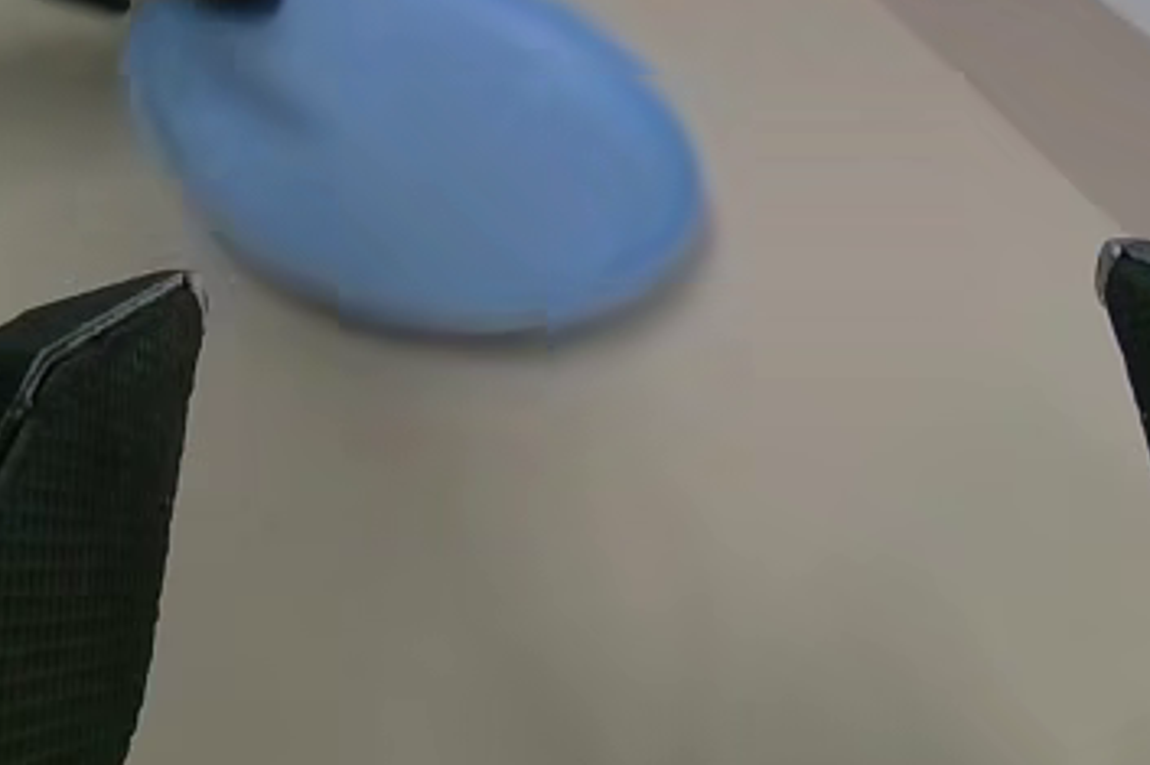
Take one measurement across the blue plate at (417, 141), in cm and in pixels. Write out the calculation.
Physical span ≈ 19.9 cm
Edges: (144, 5), (672, 269)
Span in the image = √((672 − 144)² + (269 − 5)²) = 590 px
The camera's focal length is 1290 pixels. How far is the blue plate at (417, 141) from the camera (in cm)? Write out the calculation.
Distance = focal length × physical span / span in the image = 1290 × 19.9 / 590 = 43.5 cm
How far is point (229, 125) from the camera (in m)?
0.428
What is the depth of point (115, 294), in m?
0.091
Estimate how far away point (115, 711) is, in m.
0.082
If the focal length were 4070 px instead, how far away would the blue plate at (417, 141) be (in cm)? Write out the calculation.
Distance = focal length × physical span / span in the image = 4070 × 19.9 / 590 = 137.3 cm
